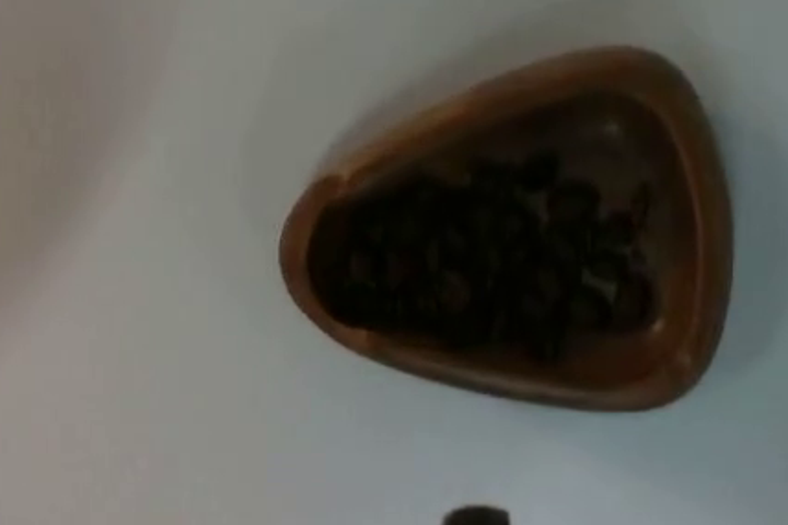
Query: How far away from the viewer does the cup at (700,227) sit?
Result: The camera is 23.0 centimetres from the cup at (700,227).
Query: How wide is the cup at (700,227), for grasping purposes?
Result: Looks like 9.5 centimetres.
